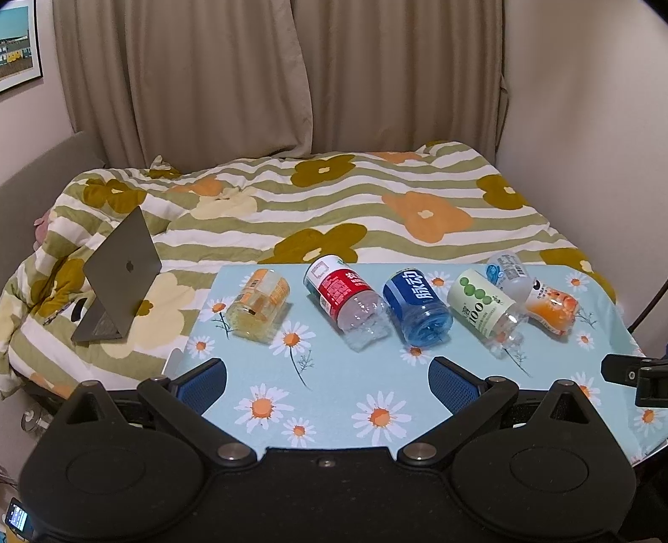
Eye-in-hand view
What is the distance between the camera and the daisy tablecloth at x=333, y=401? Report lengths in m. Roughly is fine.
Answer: 0.33 m.
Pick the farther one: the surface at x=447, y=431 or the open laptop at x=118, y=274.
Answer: The open laptop at x=118, y=274.
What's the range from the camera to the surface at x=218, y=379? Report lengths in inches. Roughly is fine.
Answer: 5 in.
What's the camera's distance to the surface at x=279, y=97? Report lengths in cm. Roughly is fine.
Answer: 123 cm.
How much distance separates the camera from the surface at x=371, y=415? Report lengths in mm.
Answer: 315 mm.
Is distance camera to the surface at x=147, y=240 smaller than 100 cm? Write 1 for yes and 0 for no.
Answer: 1
